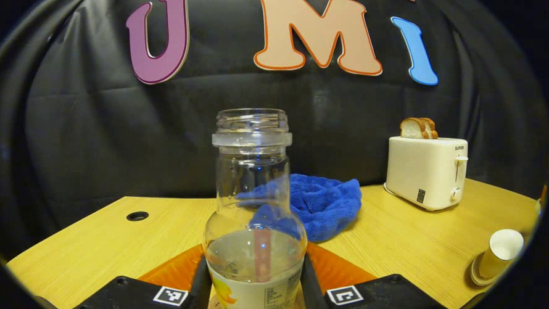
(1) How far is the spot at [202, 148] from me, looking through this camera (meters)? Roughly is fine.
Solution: I'd estimate 0.43 m.
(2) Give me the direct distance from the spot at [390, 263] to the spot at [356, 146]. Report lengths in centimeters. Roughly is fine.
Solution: Roughly 34 cm.
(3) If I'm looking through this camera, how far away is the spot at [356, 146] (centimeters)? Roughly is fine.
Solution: 47 cm or so.
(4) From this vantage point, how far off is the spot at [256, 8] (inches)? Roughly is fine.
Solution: It's 14 in away.
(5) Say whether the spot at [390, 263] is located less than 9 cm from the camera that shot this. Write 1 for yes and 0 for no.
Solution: 0
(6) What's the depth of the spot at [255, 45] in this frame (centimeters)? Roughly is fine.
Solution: I'd estimate 39 cm.
